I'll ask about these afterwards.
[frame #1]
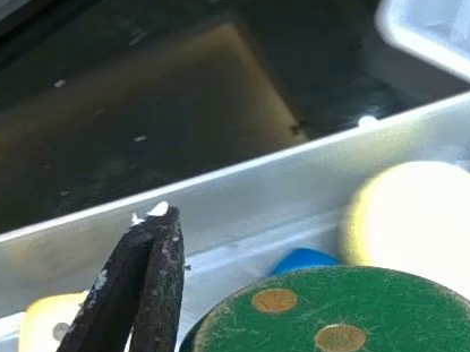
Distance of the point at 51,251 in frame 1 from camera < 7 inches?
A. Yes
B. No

B.

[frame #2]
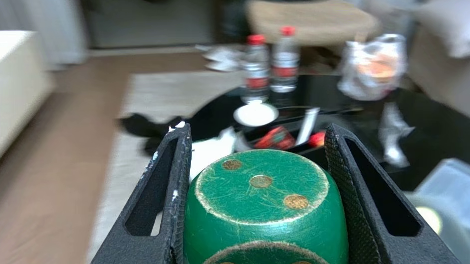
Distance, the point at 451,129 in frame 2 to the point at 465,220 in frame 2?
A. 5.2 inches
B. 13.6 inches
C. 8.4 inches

B.

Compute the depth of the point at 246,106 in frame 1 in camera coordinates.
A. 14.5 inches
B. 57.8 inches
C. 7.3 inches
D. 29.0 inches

A.

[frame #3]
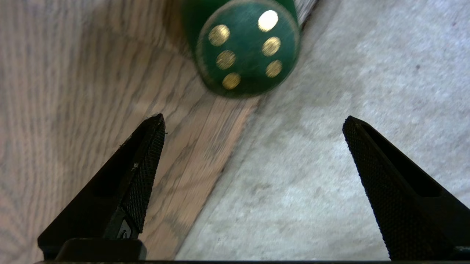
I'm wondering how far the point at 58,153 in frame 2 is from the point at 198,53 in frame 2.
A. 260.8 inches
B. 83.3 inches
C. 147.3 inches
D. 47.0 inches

D.

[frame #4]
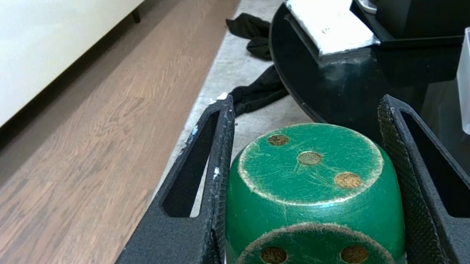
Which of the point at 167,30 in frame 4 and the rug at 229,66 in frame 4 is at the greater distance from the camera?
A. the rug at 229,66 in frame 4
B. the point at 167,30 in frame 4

B.

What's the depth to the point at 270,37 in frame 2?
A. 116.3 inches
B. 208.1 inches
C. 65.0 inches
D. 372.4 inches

C.

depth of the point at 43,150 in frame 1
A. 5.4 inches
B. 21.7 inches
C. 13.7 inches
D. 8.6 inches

C.

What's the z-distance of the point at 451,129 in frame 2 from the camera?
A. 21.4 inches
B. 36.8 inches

B.

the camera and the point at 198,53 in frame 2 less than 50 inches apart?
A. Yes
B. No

B.

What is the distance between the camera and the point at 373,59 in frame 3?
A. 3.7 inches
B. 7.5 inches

B.

